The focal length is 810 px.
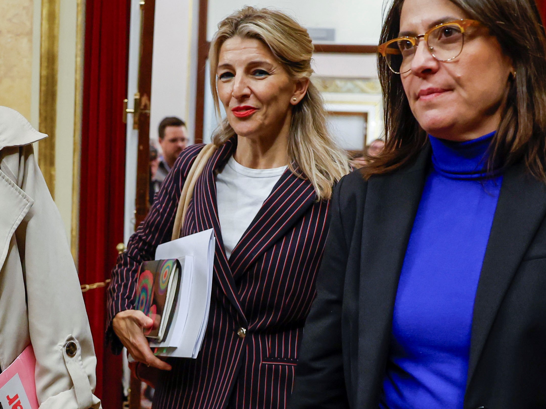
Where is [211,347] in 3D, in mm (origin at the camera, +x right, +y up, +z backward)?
(-147, -343, -1931)

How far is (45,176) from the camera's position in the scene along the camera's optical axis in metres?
3.34

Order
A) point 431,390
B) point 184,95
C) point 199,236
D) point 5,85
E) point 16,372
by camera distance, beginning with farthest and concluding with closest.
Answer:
point 184,95, point 5,85, point 199,236, point 16,372, point 431,390

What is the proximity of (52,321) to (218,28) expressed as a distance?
96 centimetres

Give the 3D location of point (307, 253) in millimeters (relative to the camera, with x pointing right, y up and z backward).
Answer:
(79, -115, -1910)

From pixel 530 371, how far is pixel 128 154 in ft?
8.76

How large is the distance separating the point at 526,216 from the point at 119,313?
1145 millimetres

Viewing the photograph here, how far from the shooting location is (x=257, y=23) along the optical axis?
204 cm

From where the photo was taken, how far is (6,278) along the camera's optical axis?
1.47 meters

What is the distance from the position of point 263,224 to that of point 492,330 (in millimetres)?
842

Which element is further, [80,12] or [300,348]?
[80,12]

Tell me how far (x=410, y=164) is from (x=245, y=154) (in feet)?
2.56

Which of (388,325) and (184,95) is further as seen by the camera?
(184,95)

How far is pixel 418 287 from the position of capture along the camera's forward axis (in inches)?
49.2

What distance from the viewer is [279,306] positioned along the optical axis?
1894mm

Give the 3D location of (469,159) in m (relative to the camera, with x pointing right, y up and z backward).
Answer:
(0.30, 0.07, -1.30)

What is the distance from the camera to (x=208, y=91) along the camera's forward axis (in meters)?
7.77

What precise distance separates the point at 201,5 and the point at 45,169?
4.74 meters

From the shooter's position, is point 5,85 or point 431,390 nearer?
point 431,390

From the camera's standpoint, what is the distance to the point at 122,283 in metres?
2.11

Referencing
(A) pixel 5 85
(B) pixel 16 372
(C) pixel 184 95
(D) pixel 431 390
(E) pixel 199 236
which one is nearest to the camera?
(D) pixel 431 390

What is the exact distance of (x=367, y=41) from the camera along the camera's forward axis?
8.34 meters

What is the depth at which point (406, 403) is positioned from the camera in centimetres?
125
